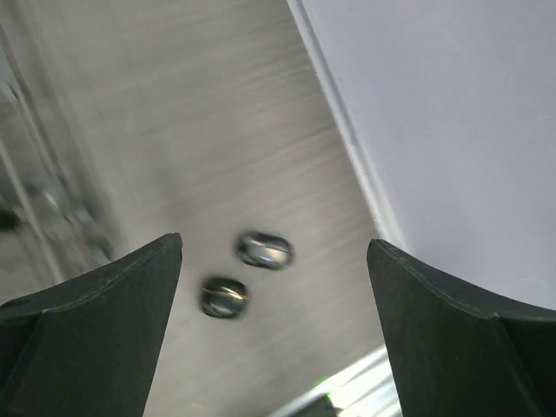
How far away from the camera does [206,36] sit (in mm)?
399

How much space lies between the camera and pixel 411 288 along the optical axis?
102 mm

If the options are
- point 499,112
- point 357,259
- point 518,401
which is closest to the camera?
point 518,401

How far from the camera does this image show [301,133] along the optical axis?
16.86 inches

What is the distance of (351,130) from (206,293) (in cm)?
27.6

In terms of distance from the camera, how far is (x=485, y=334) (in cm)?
6.6

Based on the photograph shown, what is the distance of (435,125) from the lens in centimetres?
35.3

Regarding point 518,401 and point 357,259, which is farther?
point 357,259

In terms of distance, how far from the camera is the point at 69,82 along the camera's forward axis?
357 mm

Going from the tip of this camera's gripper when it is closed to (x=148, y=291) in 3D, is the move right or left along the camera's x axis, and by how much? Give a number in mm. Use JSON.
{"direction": "left", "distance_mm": 42}

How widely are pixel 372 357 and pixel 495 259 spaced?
0.200 metres

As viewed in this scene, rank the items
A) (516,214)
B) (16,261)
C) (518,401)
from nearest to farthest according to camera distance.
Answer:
(518,401) < (516,214) < (16,261)

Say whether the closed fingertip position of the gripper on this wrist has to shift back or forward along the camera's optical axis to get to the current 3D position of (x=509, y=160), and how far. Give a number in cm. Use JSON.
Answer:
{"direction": "forward", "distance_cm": 14.6}

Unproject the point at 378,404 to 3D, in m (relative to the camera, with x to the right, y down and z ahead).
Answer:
(0.131, 0.260, 0.446)

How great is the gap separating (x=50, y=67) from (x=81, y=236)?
18.0cm

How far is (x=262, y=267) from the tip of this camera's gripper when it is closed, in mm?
251

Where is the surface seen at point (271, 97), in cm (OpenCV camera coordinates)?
(-1.0, -13.6, 41.8)

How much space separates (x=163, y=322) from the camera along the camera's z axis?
130 mm

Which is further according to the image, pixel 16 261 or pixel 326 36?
pixel 326 36

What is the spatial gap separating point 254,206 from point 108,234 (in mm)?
163

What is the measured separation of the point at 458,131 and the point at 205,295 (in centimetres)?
31.1

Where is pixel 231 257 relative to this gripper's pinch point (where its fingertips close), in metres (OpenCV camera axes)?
(-0.053, 0.040, 0.250)

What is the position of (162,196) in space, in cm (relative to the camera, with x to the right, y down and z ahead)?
(-13.0, -1.3, 38.0)

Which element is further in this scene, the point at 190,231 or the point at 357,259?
the point at 357,259

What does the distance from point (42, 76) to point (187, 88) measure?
5.76 inches

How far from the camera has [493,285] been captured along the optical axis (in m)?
0.373

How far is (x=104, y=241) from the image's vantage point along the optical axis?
0.362m
